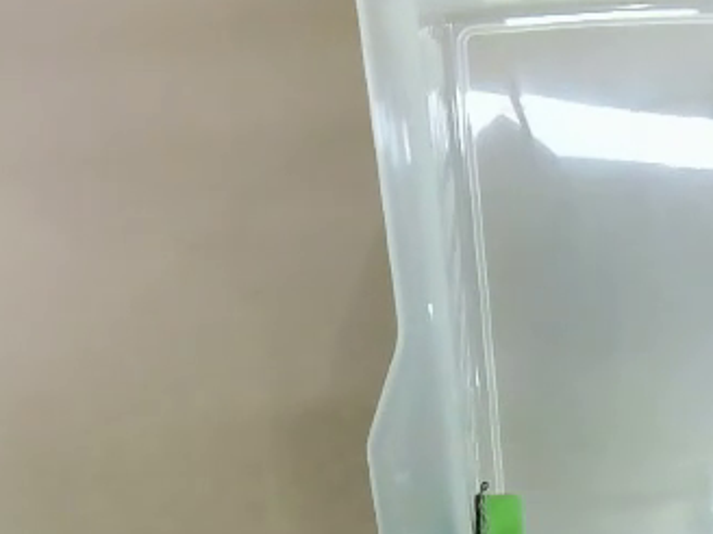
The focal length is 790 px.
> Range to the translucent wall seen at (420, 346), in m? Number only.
0.109
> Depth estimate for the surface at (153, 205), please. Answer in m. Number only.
0.191
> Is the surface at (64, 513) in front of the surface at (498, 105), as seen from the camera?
No.
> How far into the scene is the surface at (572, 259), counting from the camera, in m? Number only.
0.177
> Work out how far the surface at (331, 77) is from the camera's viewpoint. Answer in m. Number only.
0.179
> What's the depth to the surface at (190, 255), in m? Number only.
0.193
